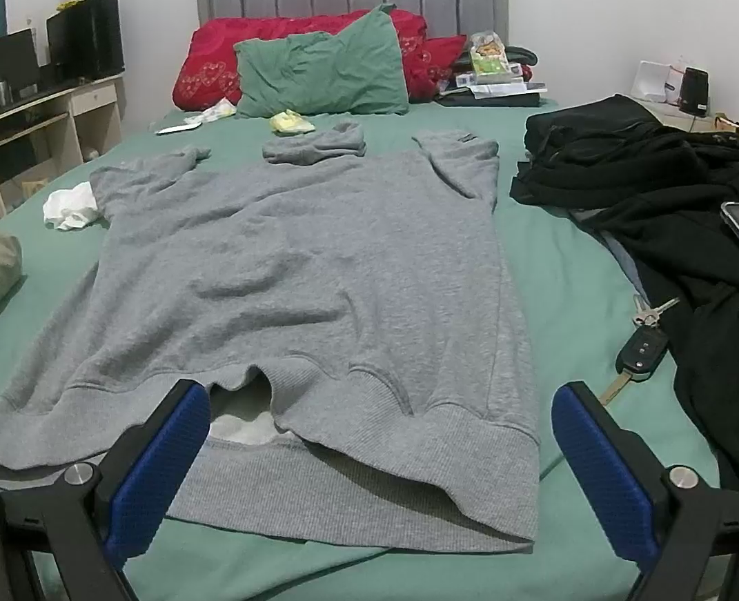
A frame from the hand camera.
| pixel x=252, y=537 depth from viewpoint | 8.9 in |
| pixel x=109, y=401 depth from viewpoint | 12.4 in |
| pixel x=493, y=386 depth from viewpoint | 12.4 in |
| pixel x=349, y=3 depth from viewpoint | 61.1 in |
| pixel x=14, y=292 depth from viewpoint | 18.9 in |
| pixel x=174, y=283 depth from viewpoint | 18.1 in |
